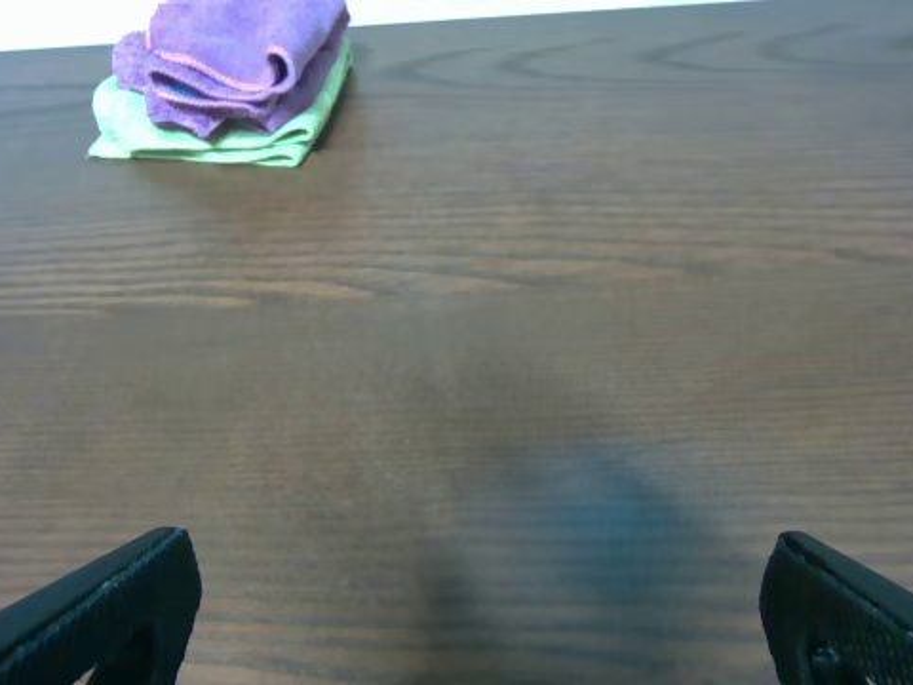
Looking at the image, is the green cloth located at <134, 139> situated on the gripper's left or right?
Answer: left
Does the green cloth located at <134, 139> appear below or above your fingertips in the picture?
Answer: above
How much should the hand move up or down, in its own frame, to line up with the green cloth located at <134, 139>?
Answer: up: 1.6 centimetres
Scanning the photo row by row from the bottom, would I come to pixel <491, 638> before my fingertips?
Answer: yes
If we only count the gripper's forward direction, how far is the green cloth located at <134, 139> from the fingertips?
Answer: 34.8 centimetres
